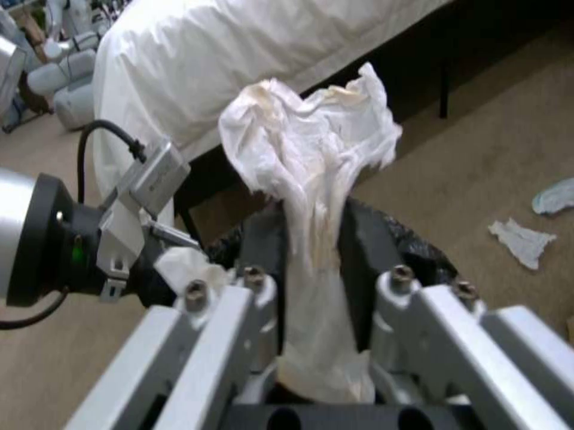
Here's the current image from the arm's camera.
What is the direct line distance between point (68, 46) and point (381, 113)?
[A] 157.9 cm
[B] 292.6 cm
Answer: B
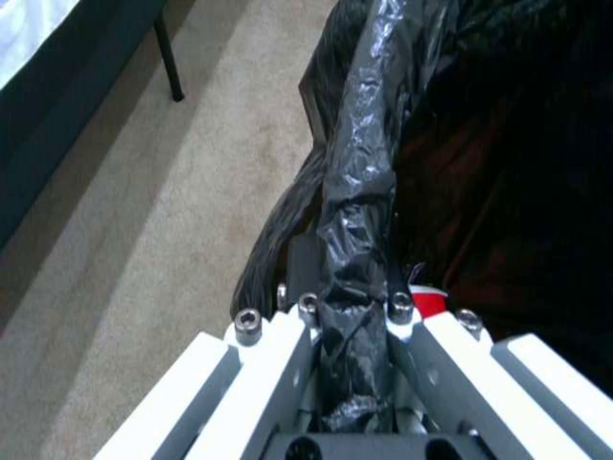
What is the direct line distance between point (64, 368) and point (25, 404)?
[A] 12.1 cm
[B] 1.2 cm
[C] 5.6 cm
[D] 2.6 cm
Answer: C
